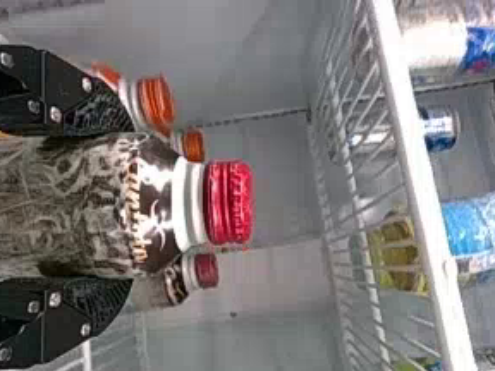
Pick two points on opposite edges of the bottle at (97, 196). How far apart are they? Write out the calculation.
True size ≈ 5.6 cm
Endpoints: (97, 138), (99, 275)
Apparent size = √((99 − 97)² + (275 − 138)²) = 137 px
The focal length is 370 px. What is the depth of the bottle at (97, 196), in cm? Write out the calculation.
Distance = focal length × true size ÷ apparent size = 370 × 5.6 ÷ 137 = 15.1 cm
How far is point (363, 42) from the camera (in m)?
0.262
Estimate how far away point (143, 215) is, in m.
0.147
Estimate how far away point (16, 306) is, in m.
0.111
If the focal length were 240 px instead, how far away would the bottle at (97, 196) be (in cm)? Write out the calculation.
Distance = focal length × true size ÷ apparent size = 240 × 5.6 ÷ 137 = 9.8 cm
